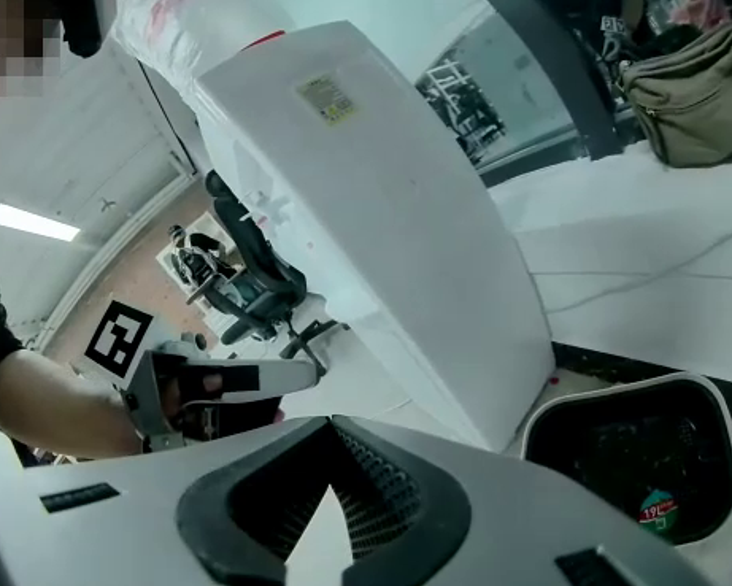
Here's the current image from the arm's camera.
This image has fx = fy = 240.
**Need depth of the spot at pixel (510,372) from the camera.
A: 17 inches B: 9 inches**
A

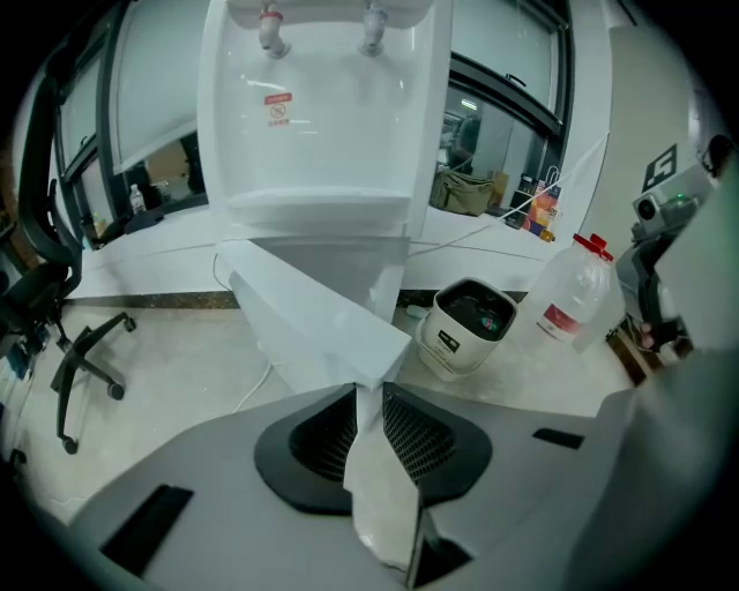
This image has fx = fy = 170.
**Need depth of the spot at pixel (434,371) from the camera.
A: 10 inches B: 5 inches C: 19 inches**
C

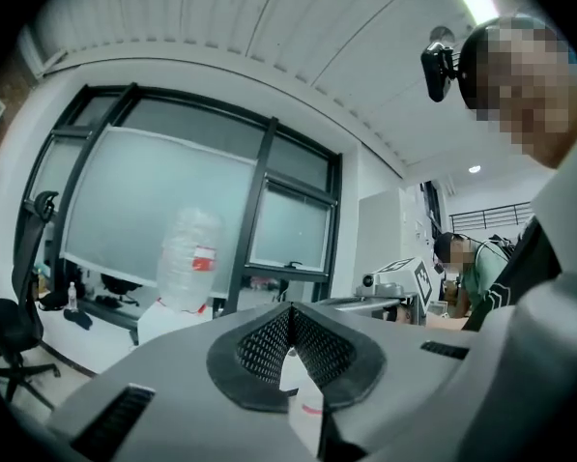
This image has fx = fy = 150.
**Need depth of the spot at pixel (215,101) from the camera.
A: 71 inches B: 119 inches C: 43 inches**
C

